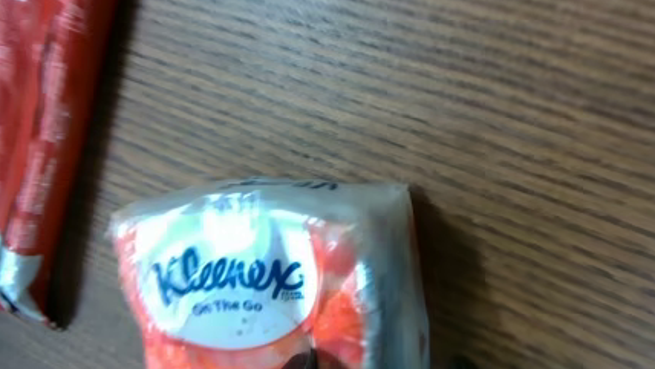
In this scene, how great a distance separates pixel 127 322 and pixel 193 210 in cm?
6.7

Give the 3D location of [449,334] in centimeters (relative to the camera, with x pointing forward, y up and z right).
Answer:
(9.8, -3.0, 2.5)

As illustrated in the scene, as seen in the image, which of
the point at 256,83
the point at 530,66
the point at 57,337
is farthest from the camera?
the point at 57,337

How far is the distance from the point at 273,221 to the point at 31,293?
0.303 feet

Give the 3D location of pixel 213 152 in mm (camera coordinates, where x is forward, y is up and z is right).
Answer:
(115, 7, -25)

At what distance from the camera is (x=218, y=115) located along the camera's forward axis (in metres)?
0.11

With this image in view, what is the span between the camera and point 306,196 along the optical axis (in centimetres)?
8.7

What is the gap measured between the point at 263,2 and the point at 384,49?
0.03m

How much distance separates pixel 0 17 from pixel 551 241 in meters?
0.13

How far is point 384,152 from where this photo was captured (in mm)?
96

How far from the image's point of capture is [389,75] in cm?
9.3

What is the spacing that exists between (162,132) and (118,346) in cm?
6.6

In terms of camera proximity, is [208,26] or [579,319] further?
[208,26]

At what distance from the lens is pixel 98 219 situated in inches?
5.39

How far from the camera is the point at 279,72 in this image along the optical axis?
4.07 inches

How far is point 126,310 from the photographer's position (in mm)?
140

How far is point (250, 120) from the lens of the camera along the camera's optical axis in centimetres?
10.9

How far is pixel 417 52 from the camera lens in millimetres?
89

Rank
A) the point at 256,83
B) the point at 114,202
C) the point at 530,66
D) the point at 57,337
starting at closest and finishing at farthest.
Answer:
the point at 530,66 → the point at 256,83 → the point at 114,202 → the point at 57,337

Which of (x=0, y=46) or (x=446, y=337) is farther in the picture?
(x=0, y=46)

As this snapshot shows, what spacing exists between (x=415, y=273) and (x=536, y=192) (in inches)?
1.07

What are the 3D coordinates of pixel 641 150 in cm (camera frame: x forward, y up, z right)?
(7.6, 0.6, 5.1)

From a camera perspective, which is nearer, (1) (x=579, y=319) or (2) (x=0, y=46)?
(1) (x=579, y=319)
